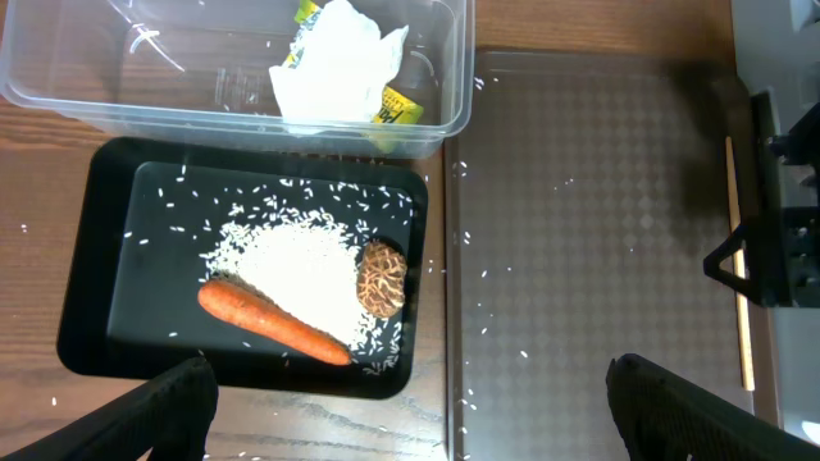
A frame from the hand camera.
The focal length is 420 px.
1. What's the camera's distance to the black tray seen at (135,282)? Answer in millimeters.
355 mm
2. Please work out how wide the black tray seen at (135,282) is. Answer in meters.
0.200 m
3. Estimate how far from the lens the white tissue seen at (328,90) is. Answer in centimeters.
34.2 cm
